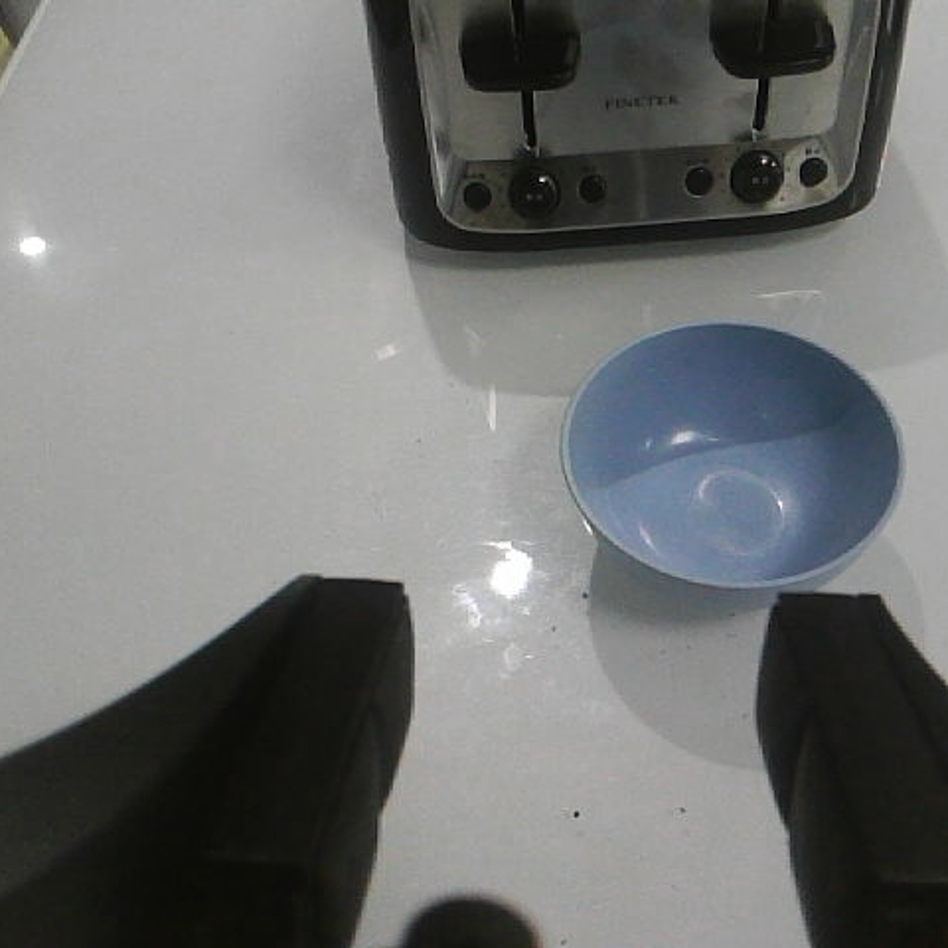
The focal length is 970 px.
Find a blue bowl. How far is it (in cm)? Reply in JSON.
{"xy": [731, 455], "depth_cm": 43.9}
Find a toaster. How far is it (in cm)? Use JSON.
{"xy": [550, 123], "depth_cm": 48.0}
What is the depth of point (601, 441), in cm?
41.6
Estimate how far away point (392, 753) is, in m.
0.10
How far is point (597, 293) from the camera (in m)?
0.53
